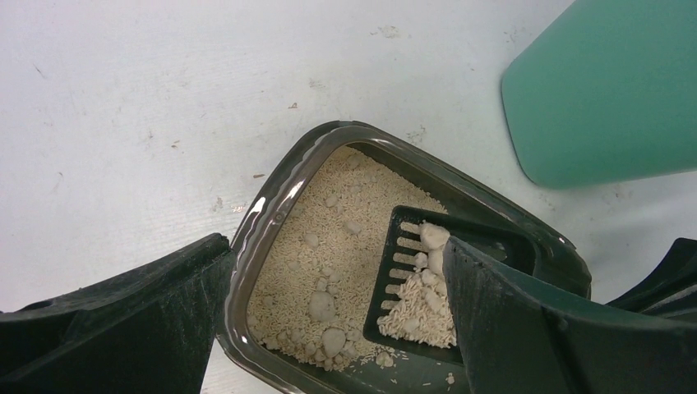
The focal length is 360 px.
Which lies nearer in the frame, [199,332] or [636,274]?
[199,332]

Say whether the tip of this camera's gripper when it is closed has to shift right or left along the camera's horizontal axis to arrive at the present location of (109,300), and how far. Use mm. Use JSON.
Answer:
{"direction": "left", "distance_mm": 48}

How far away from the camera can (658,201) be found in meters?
0.481

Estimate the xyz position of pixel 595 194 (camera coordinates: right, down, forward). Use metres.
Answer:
(0.330, -0.010, 0.466)

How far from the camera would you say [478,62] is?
1.523 feet

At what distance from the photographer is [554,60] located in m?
0.352

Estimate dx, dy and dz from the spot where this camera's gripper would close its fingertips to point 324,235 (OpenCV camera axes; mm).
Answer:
(-19, 20, 238)

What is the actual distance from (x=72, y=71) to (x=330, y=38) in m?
0.290

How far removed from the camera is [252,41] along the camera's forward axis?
1.377 ft

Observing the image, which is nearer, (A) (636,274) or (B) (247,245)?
(B) (247,245)

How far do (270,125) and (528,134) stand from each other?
30.1 cm

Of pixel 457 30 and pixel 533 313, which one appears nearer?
pixel 533 313

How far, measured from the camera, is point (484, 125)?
453 mm

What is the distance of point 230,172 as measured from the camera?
1.299 ft

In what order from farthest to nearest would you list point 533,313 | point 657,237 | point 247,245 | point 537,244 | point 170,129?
1. point 657,237
2. point 170,129
3. point 537,244
4. point 247,245
5. point 533,313

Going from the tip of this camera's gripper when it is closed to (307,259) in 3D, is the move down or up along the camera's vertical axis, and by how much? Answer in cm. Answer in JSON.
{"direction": "down", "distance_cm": 4.5}

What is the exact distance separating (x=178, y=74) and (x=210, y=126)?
71 millimetres

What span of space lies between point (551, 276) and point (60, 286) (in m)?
0.499

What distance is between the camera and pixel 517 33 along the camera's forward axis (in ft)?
1.575

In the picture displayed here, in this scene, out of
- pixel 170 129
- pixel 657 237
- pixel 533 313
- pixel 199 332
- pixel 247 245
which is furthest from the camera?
pixel 657 237

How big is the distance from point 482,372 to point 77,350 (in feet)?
0.327

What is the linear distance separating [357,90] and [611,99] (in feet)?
0.837

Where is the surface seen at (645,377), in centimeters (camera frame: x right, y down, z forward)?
(4.2, 2.5, 5.0)

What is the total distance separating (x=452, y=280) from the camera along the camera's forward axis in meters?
0.135

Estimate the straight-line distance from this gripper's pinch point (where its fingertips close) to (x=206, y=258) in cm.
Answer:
5.1

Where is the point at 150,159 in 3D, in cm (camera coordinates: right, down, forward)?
(-21.3, -4.5, 38.4)

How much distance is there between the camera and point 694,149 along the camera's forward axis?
10.29 inches
